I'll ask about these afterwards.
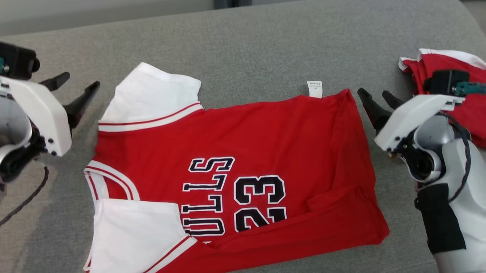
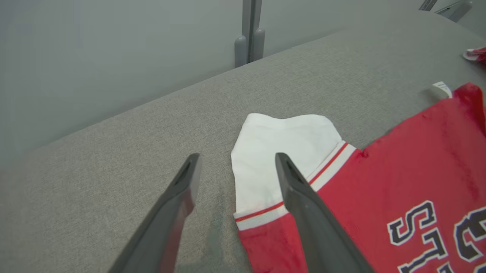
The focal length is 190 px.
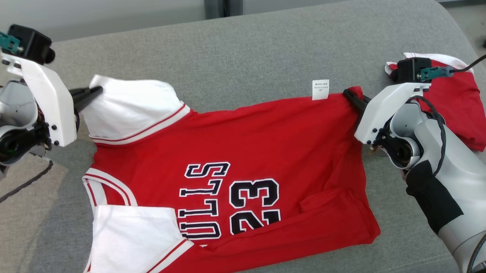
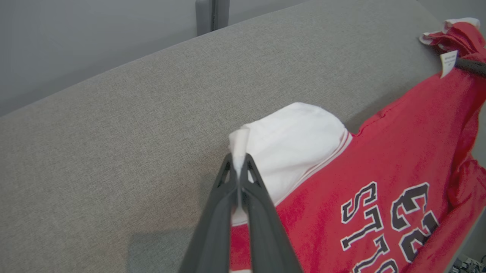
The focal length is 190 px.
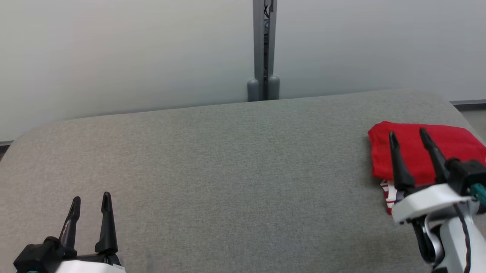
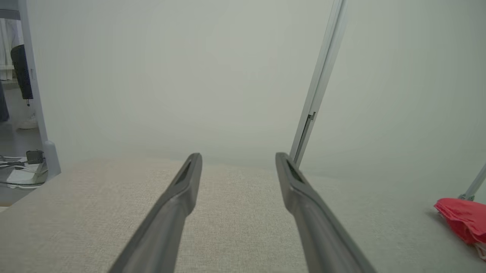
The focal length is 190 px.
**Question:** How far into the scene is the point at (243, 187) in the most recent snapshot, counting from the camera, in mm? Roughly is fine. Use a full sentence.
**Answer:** Measured from the camera, the point at (243, 187) in the most recent snapshot is 401 mm away.

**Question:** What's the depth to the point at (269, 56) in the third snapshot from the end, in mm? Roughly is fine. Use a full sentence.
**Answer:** The point at (269, 56) in the third snapshot from the end has a depth from the camera of 272 mm.

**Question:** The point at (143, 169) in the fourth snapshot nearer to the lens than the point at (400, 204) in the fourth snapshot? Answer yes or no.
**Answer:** Yes

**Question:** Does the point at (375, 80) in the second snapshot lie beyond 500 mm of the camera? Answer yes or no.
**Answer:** No

